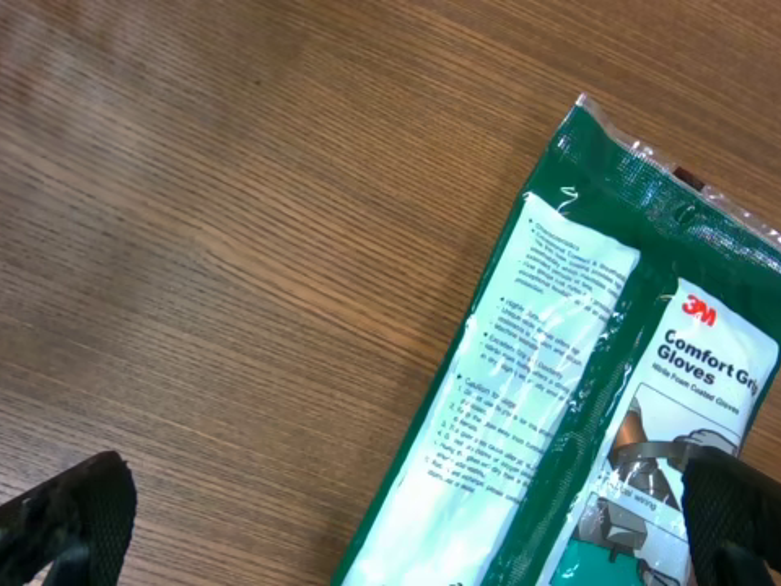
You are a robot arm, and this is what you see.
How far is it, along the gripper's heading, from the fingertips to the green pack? 106 mm
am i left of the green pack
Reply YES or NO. YES
